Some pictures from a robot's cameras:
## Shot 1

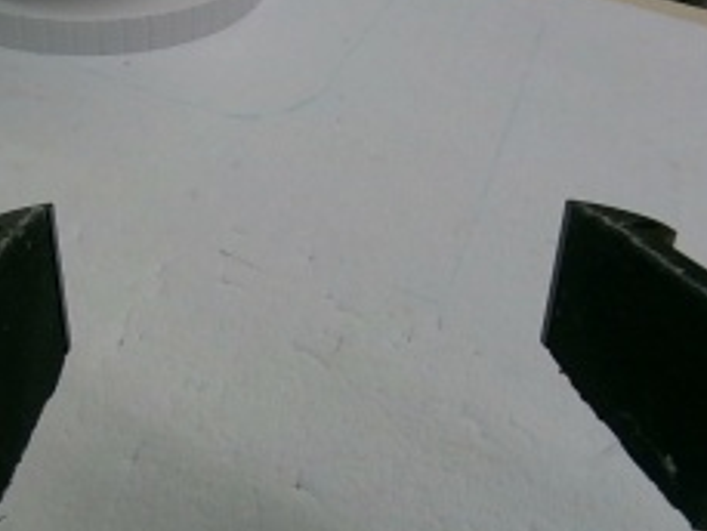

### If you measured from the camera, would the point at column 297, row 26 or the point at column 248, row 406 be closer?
the point at column 248, row 406

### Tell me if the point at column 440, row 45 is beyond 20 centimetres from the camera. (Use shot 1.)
yes

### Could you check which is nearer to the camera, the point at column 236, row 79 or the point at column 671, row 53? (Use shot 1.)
the point at column 236, row 79

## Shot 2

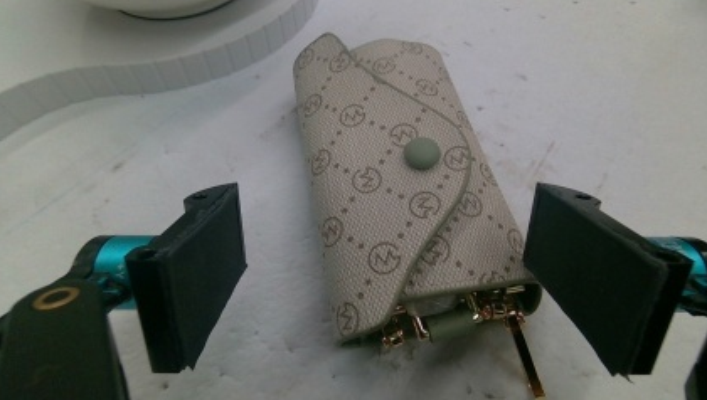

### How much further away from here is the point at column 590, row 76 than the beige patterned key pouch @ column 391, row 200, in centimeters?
7.5 centimetres

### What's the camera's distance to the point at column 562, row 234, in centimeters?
7.8 centimetres

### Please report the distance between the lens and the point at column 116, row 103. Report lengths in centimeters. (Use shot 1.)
23.7 centimetres

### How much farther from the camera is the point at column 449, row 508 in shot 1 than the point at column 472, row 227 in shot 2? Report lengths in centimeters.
5.3 centimetres

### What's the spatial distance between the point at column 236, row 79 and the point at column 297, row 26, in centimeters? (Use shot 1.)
5.4 centimetres

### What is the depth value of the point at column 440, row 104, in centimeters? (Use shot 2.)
12.6 centimetres

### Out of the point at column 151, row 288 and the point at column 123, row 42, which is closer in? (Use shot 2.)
the point at column 151, row 288

